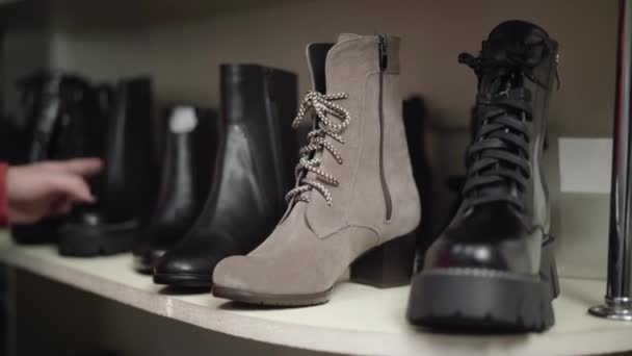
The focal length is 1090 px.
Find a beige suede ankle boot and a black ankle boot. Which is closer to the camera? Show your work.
Beige suede ankle boot: at (340, 186), depth ≈ 90.6 cm
Black ankle boot: at (499, 200), depth ≈ 82.0 cm
Depths: 82.0 < 90.6
Answer: black ankle boot
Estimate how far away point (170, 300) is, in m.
0.91
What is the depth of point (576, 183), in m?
1.02
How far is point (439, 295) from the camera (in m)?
0.76
